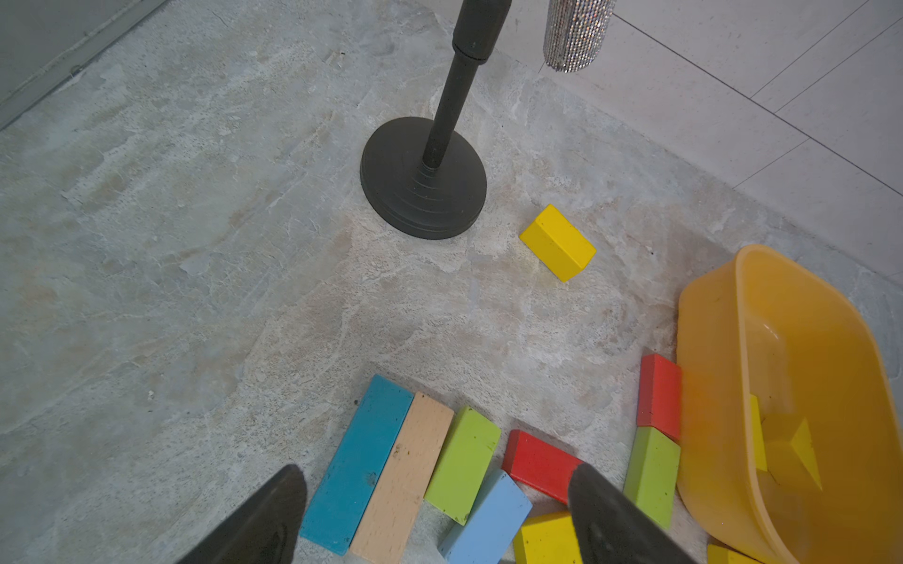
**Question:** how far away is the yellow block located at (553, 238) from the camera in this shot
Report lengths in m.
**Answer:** 0.263 meters

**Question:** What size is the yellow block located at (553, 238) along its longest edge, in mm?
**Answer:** 55 millimeters

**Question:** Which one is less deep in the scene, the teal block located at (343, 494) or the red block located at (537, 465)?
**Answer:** the teal block

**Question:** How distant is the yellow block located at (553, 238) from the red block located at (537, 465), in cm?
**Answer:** 16.2 centimeters

